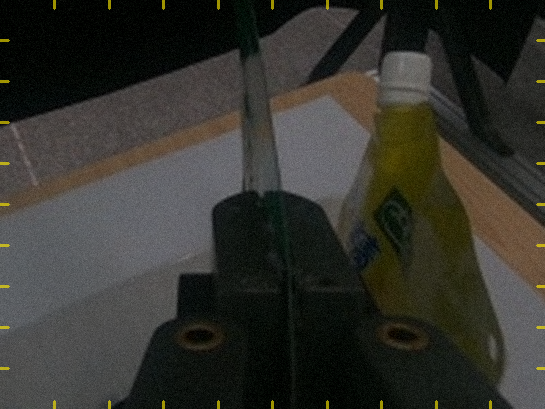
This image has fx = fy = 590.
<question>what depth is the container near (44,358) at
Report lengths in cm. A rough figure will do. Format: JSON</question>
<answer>{"result_cm": 30}</answer>
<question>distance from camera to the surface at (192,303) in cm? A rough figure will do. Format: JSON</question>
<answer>{"result_cm": 9}</answer>
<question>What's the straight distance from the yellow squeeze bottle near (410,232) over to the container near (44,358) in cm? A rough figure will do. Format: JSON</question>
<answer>{"result_cm": 20}</answer>
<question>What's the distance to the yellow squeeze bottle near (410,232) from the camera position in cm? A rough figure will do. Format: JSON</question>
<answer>{"result_cm": 23}</answer>
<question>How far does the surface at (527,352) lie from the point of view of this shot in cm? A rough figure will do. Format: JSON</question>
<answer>{"result_cm": 38}</answer>
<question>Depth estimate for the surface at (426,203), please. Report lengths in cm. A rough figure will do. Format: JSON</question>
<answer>{"result_cm": 21}</answer>
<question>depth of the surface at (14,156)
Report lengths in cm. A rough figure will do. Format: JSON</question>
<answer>{"result_cm": 142}</answer>
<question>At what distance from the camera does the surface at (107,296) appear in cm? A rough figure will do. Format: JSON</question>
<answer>{"result_cm": 30}</answer>
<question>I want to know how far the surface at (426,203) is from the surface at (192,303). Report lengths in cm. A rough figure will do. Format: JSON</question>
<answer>{"result_cm": 14}</answer>
